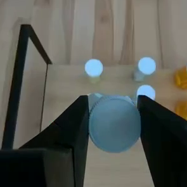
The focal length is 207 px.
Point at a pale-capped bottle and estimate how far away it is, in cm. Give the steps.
Location: (113, 125)
Edge pixels: (114, 95), (114, 152)
Span in pixels = 152 − 95 = 57 px
Real span ≈ 2.6 cm
Distance from the camera = focal length × real span ÷ span in pixels = 207 × 2.6 ÷ 57 = 9.4 cm
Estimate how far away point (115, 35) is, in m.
0.43
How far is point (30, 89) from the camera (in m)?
0.28
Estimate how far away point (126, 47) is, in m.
0.43
